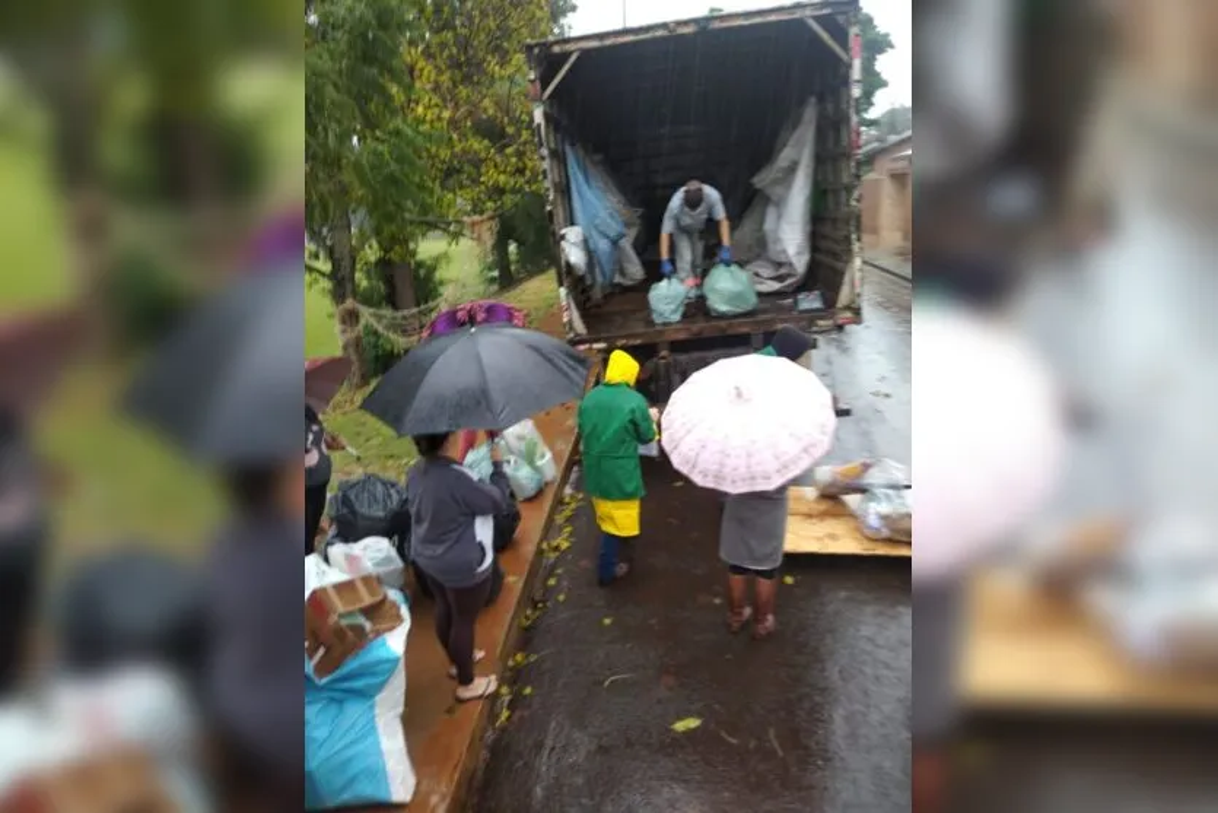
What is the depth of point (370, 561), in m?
3.518
